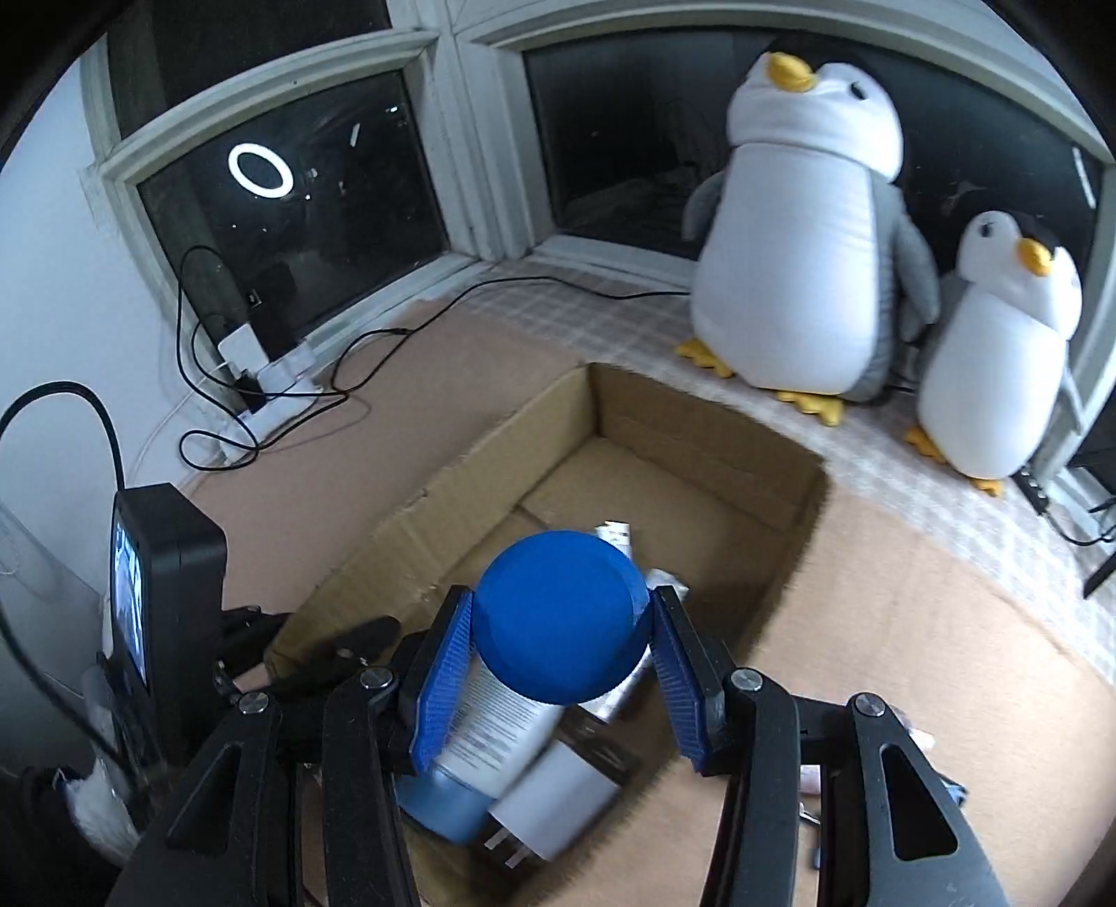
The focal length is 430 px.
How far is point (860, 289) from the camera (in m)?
0.22
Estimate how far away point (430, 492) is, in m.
0.22
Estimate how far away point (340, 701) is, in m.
0.07
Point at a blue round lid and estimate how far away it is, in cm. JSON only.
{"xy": [559, 609], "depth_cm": 10.6}
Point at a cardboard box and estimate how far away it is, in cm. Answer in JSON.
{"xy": [718, 499], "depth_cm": 25.7}
